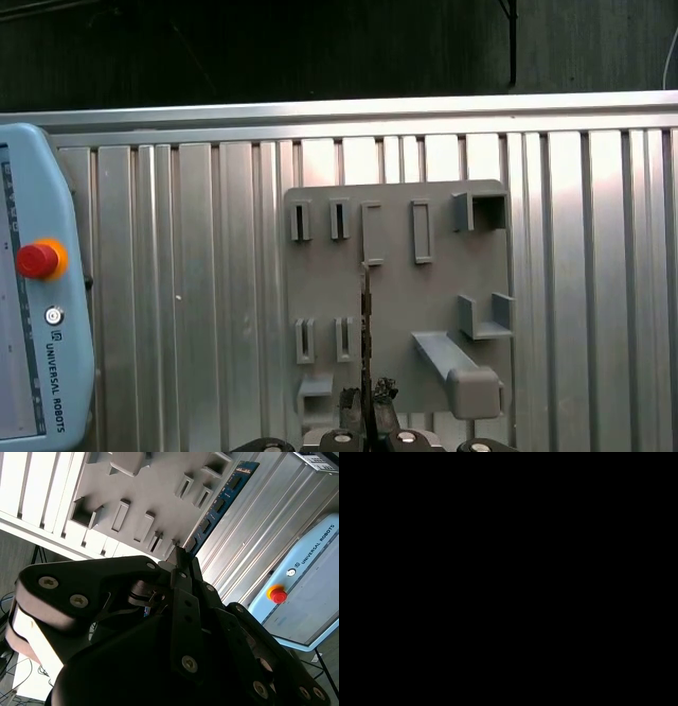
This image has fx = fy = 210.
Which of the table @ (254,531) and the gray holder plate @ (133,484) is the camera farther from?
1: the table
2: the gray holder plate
1
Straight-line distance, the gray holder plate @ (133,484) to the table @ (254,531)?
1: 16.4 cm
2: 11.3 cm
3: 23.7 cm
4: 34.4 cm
3
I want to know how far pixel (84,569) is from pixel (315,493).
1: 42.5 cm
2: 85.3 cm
1
